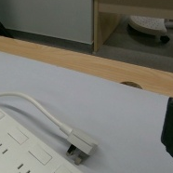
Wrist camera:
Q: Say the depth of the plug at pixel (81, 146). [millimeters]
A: about 244mm
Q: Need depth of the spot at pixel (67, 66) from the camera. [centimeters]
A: about 46.2cm
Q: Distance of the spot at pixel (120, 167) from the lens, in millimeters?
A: about 257mm
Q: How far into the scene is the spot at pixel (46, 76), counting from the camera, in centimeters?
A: about 40.0cm
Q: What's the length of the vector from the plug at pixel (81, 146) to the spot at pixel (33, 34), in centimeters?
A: about 167.3cm
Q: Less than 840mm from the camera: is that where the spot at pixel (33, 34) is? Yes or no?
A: no
